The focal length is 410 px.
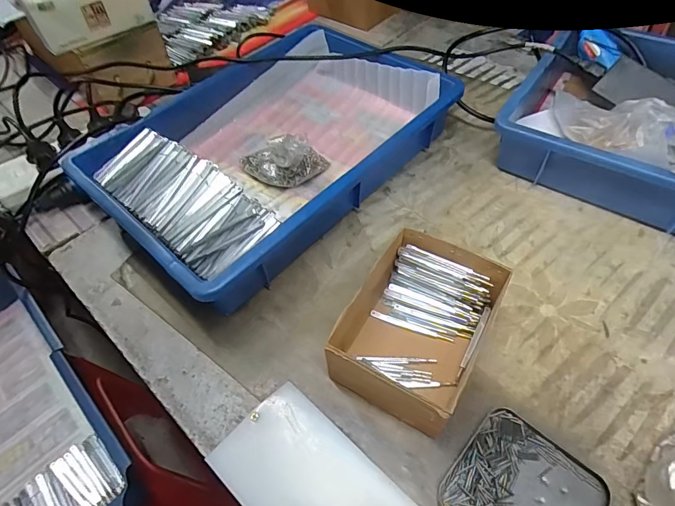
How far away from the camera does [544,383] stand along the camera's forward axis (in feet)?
1.227

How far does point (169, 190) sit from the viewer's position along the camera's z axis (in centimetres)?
43.0

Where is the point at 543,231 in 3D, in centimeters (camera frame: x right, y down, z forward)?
(23.9, -2.5, 47.5)

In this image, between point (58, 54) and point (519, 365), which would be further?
point (58, 54)

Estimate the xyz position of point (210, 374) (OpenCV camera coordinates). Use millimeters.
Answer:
(-121, 115, 390)

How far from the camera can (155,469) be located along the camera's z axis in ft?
1.892

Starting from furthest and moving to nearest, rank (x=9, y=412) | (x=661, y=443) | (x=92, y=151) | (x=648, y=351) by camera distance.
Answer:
(x=9, y=412)
(x=92, y=151)
(x=648, y=351)
(x=661, y=443)

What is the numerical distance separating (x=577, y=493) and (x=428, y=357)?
151 mm

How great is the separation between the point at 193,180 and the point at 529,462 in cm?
40.1

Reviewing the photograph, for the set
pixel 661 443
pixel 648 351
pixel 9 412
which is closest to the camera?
pixel 661 443

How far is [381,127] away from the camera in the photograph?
1.906 ft

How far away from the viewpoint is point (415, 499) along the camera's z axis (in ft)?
1.050

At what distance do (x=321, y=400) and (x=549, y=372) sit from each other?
21.2 centimetres

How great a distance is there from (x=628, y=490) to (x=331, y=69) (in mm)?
620

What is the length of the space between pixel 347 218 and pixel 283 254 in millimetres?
113

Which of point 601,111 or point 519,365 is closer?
point 519,365

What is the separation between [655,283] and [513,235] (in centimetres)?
14.5

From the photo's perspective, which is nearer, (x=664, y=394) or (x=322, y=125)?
(x=664, y=394)

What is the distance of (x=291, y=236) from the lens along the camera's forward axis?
0.406 metres

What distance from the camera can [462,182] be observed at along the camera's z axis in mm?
525

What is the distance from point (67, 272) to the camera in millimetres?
460

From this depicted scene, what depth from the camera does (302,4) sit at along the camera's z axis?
80.0 cm

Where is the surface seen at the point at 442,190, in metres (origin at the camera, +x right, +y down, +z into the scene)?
(0.134, -0.080, 0.520)
